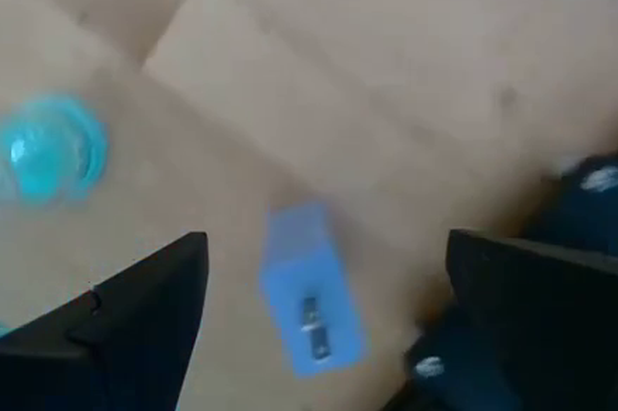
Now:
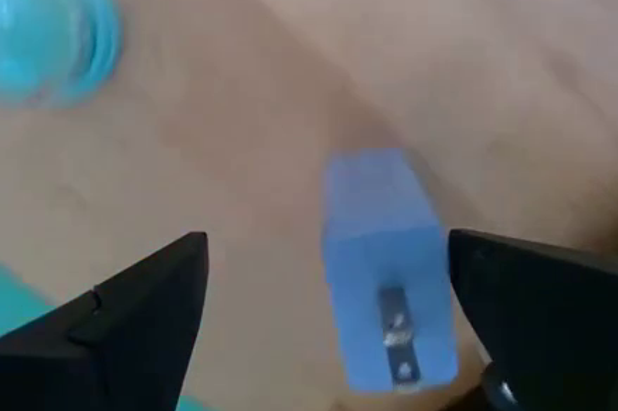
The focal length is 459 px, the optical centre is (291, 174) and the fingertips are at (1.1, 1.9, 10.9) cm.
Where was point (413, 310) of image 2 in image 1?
[321, 308]
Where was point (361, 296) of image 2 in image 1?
[288, 305]
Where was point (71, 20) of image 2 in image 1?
[74, 145]
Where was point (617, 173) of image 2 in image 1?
[469, 199]
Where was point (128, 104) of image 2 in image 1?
[116, 195]
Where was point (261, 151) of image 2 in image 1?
[215, 216]
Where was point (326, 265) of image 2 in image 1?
[261, 286]
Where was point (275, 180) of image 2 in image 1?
[228, 236]
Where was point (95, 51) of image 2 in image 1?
[90, 162]
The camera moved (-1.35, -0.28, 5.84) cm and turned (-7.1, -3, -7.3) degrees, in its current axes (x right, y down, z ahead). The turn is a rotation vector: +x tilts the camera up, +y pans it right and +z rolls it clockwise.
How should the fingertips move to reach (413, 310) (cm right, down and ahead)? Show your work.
Same point in image 1: (321, 308)
Lens distortion: small
With the camera's turn undone = (321, 308) rotated by (7.1, 3, 7.3) degrees = (331, 253)
Parallax in x = 331 - 413 = -82 px
Pixels from centre = 331 - 291 = 40 px
Depth = (focal length × move right - pixels from centre × move ahead) / parallax = (459 × (-1.35) - 40 × 5.84) / (-82) = (-619.65 - 233.6) / (-82) = -853.25 / (-82) = 10.4 cm
Right of the camera = (x - centre x) × depth / focal length = (413 - 291) × 10.4 / 459 = 2.8 cm
Down from the camera = (y - centre y) × depth / focal length = (310 - 174) × 10.4 / 459 = 3.1 cm
From the fingertips = (right, down, depth) - fingertips = (2.8, 3.1, 10.4) - (1.1, 1.9, 10.9) = (1.7, 1.2, -0.5) cm
Between the fingers? yes
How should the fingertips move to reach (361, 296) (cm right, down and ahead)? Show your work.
Same point in image 1: (288, 305)
Lens distortion: small
With the camera's turn undone = (288, 305) rotated by (7.1, 3, 7.3) degrees = (299, 246)
Parallax in x = 299 - 361 = -62 px
Pixels from centre = 299 - 291 = 8 px
Depth = (focal length × move right - pixels from centre × move ahead) / parallax = (459 × (-1.35) - 8 × 5.84) / (-62) = (-619.65 - 46.72) / (-62) = -666.37 / (-62) = 10.7 cm
Right of the camera = (x - centre x) × depth / focal length = (361 - 291) × 10.7 / 459 = 1.6 cm
Down from the camera = (y - centre y) × depth / focal length = (296 - 174) × 10.7 / 459 = 2.8 cm
From the fingertips = (right, down, depth) - fingertips = (1.6, 2.8, 10.7) - (1.1, 1.9, 10.9) = (0.5, 0.9, -0.2) cm
Between the fingers? yes
